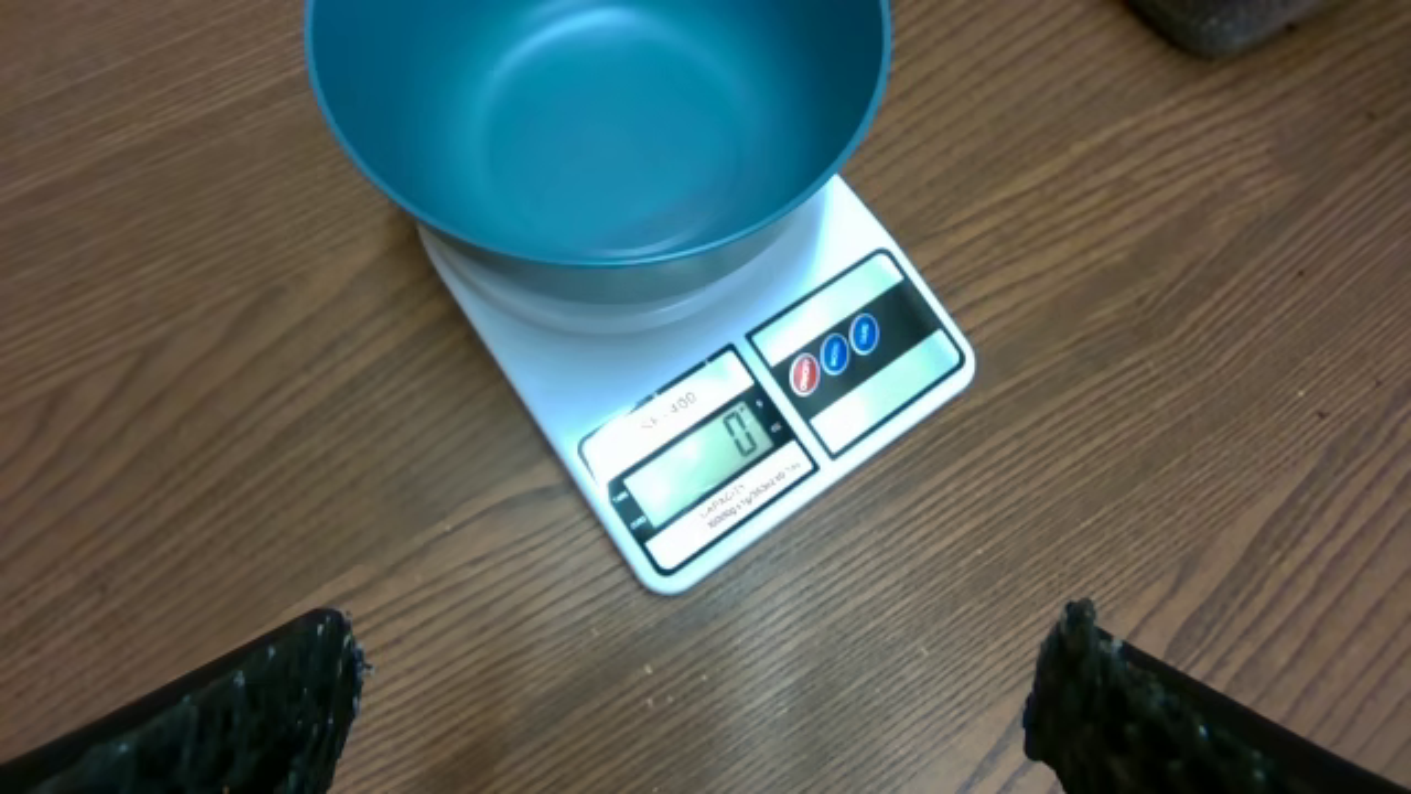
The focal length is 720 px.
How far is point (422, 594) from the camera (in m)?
0.25
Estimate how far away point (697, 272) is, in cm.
20.3
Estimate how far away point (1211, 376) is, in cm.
29.4
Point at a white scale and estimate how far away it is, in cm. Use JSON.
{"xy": [713, 398], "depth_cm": 25.7}
